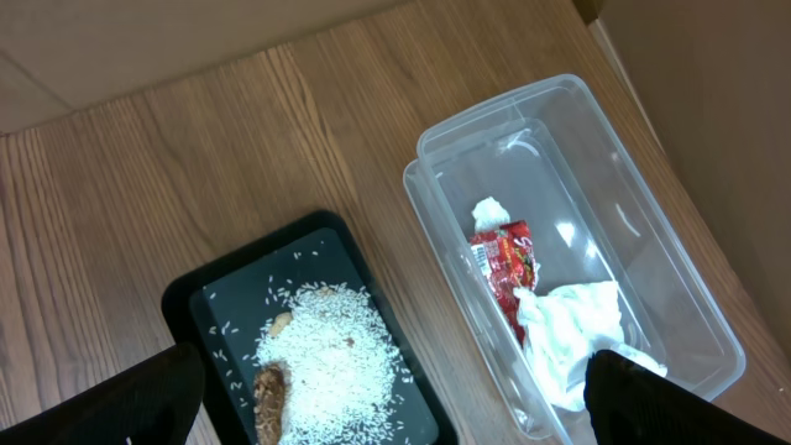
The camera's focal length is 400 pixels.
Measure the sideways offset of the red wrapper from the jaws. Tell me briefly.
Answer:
Something like 106 millimeters right.
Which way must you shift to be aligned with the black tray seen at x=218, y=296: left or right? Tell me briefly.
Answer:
Left, that's it.
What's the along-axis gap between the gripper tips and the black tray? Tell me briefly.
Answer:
It's 256 millimeters.
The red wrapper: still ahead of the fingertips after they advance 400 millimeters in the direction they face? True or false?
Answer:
False
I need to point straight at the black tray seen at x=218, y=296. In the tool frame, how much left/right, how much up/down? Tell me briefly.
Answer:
Move 179 millimeters left and 169 millimeters down.
